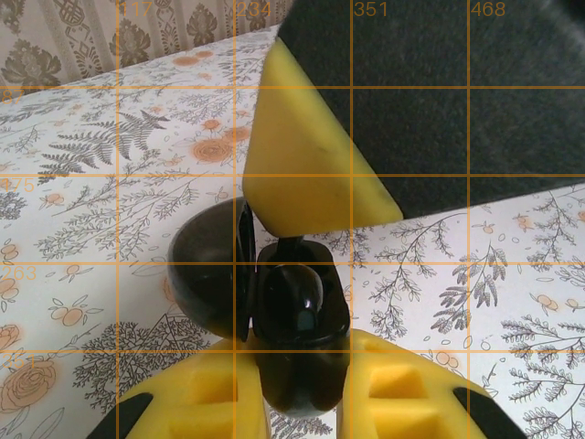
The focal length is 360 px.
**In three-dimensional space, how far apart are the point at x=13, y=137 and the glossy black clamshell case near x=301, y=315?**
45.4 cm

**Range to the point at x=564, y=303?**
25.8 cm

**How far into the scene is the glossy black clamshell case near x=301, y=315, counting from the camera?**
6.6 cm

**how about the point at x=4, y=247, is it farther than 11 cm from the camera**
yes

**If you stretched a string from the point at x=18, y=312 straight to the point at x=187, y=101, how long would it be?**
31.8 cm

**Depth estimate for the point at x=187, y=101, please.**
46.2 cm

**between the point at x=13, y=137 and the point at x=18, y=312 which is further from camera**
the point at x=13, y=137

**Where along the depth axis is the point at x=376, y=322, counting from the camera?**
23.9 cm

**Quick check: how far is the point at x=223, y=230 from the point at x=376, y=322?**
19.2 cm

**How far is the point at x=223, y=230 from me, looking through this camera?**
7.3 cm

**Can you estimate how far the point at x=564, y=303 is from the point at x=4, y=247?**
42.3 cm

